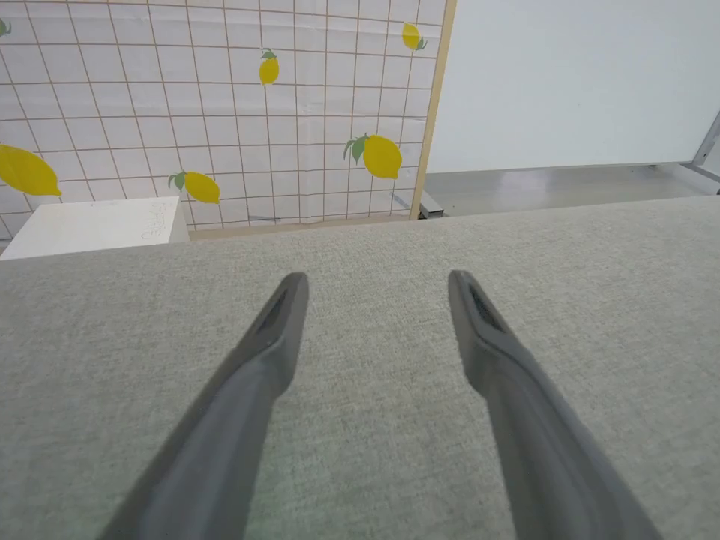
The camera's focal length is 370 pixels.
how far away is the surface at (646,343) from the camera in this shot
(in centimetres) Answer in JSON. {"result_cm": 14.6}
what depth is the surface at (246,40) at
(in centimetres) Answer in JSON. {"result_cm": 53.1}
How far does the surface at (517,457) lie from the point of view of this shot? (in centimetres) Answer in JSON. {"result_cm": 6.7}
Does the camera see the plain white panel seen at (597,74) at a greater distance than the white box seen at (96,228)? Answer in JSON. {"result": true}
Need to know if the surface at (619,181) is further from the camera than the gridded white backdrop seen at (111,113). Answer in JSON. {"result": true}
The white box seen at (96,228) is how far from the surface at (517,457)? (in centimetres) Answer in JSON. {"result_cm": 67.0}
